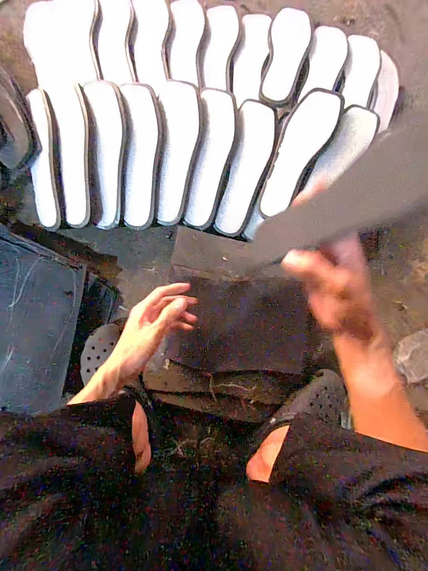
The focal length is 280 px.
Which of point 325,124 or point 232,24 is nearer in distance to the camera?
point 325,124

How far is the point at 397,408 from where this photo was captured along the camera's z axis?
330 millimetres

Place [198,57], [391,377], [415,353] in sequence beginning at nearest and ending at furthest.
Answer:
[391,377] < [198,57] < [415,353]

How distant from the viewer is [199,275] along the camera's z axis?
0.550m

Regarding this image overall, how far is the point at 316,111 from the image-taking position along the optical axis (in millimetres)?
509

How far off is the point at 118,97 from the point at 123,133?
0.206 feet

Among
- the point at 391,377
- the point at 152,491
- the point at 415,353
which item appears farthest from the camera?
the point at 415,353

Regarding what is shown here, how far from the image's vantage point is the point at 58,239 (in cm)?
52.0

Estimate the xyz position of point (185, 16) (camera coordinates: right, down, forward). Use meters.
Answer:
(-0.057, -0.548, 0.563)

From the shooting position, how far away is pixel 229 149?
0.522 m

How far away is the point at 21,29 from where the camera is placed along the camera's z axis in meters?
0.590

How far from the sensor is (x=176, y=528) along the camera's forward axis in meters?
0.437

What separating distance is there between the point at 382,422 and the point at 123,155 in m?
0.572

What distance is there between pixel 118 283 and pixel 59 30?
0.512 metres

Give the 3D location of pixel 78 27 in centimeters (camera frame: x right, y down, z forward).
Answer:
(-26.5, -50.4, 54.1)

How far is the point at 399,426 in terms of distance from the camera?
32.5cm

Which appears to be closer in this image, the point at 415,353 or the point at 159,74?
the point at 159,74

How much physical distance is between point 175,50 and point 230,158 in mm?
248

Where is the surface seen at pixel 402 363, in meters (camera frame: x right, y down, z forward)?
(0.419, 0.174, 0.615)

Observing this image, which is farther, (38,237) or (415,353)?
(415,353)

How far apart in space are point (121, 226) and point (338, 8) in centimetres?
72.0

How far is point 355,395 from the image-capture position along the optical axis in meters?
0.344

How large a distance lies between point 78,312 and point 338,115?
1.969ft
